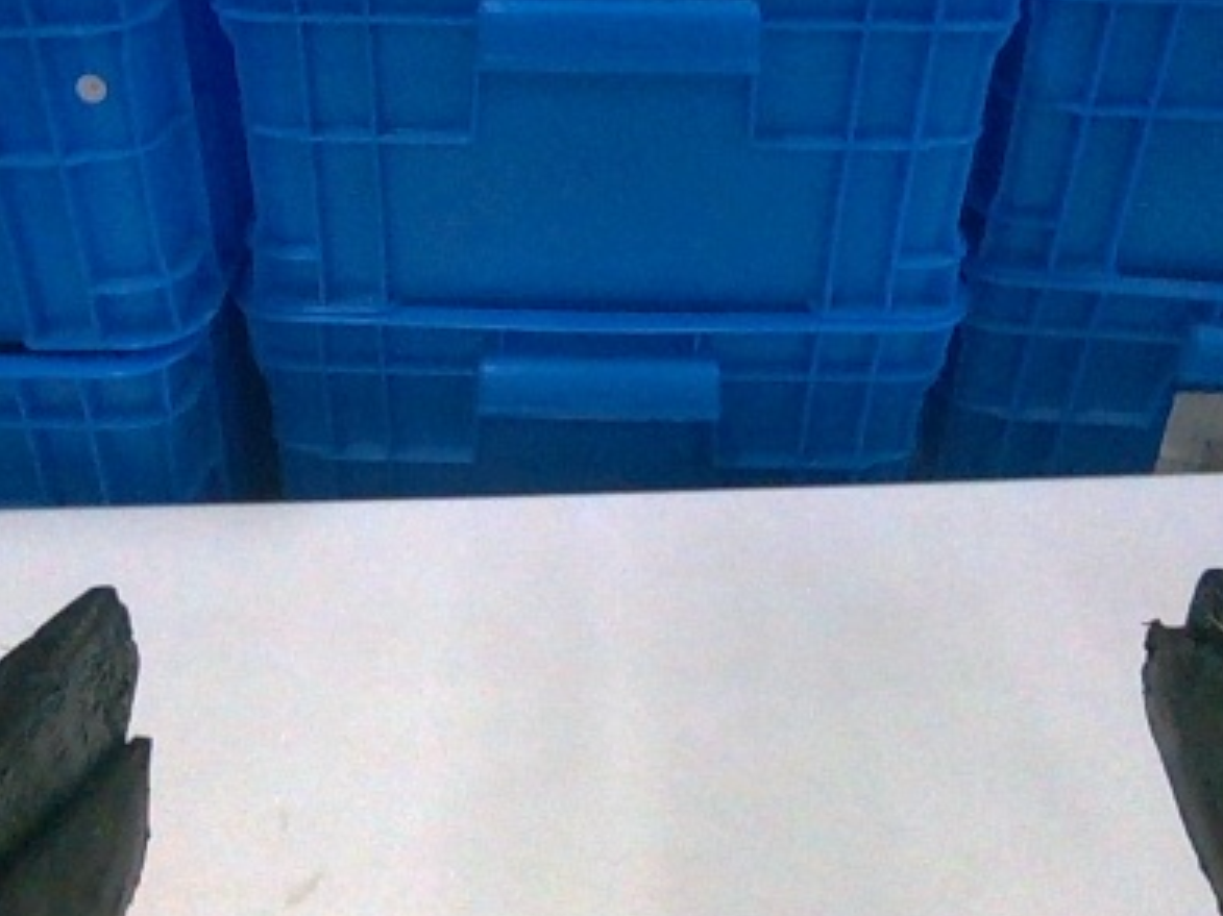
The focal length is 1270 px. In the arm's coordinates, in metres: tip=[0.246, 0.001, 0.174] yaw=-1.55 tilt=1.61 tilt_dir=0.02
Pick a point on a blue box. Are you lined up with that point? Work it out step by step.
Blue box: at (652, 114)
Going straight down, the gripper lands: below the image
Error right in the image: about 0.031 m
Error up in the image: about 0.388 m
Image right, in the arm's axes = (cos(yaw), sin(yaw)) = (cos(-1.55), sin(-1.55)) = (0.021, -1.000)
Image up, in the arm's axes = (-sin(yaw), cos(yaw)) = (1.000, 0.021)
Move = error right * image right + error up * image up = 0.031 * (0.021, -1.000) + 0.388 * (1.000, 0.021) = (0.389, -0.023) m
New position = tip + move = (0.246, 0.001) + (0.389, -0.023) = (0.635, -0.022) m
Distance to move = sqrt(0.389^2 + (-0.023)^2) = 0.390 m
Lined up (within 0.02 m)? 0.390 >= 0.02, so no
